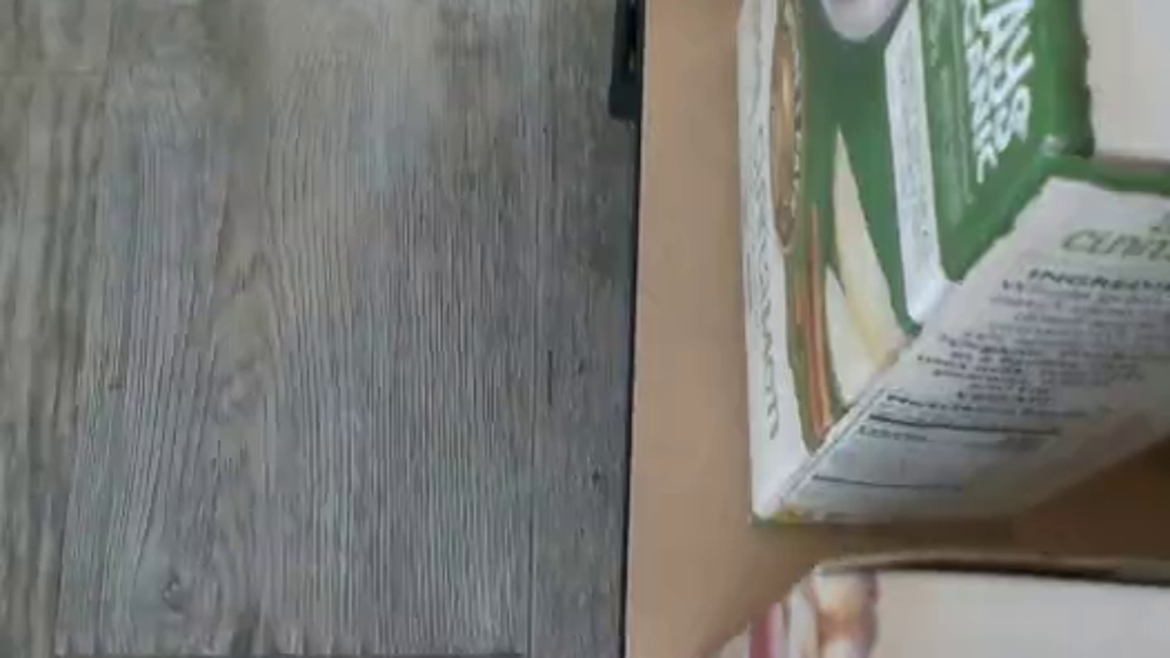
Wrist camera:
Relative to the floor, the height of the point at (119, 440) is zero millimetres.
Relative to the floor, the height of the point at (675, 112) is eighty millimetres.
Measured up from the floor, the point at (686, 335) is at seventy-nine millimetres.
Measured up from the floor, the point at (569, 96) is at zero millimetres.
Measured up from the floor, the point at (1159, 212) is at two hundred seventy-three millimetres.
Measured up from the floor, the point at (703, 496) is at seventy-nine millimetres.
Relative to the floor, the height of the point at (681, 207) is eighty millimetres.
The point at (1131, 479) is eighty-one millimetres above the floor.
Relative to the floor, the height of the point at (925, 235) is two hundred forty-three millimetres.
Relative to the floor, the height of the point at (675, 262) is seventy-nine millimetres.
